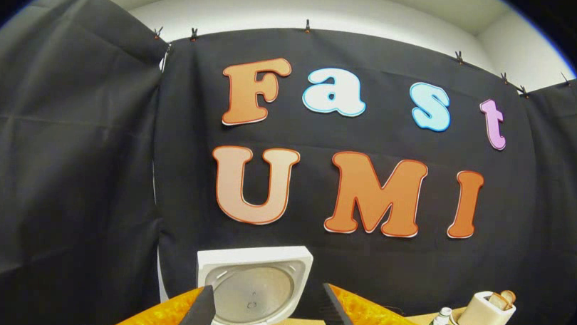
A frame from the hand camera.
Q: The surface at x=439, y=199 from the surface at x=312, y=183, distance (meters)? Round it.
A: Just about 0.51 meters.
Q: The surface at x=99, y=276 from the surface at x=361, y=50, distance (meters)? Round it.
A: Just about 1.40 meters.
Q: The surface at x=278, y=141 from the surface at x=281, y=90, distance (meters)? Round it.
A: Just about 0.24 meters.
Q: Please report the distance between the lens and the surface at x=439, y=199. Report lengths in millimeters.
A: Depth: 734 millimeters.
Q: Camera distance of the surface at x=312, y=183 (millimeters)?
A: 787 millimeters from the camera.
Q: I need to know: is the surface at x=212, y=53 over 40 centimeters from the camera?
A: yes
